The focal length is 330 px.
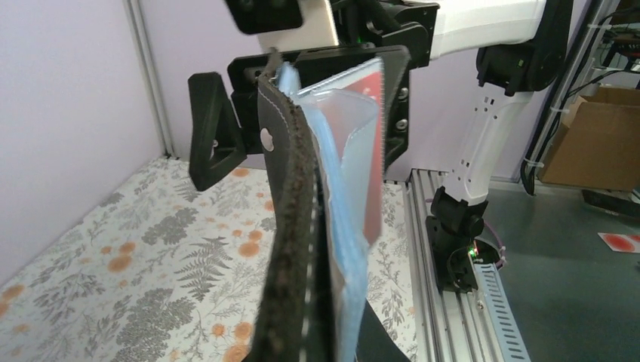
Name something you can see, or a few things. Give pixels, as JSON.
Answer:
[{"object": "holder", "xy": [290, 226]}, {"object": "red card", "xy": [376, 173]}]

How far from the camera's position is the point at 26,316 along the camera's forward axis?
0.51 m

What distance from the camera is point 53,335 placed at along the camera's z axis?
1.597 ft

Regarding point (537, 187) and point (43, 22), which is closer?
point (43, 22)

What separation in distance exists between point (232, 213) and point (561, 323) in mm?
650

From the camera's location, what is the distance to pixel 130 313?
523mm

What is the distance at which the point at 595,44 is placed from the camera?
2.186ft

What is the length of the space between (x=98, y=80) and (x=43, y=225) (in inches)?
12.63

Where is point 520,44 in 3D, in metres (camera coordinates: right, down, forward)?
(0.250, -0.171, 0.407)

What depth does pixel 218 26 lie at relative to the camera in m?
0.79

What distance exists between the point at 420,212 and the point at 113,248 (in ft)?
2.16

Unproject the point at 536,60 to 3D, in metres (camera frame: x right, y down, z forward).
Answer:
(0.268, -0.149, 0.404)

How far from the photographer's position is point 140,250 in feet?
2.08

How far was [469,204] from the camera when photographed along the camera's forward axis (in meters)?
0.54

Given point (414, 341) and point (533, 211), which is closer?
point (414, 341)

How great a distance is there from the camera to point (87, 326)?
50.2 cm

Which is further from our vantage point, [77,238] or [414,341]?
[77,238]

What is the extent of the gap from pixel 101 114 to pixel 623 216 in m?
1.24
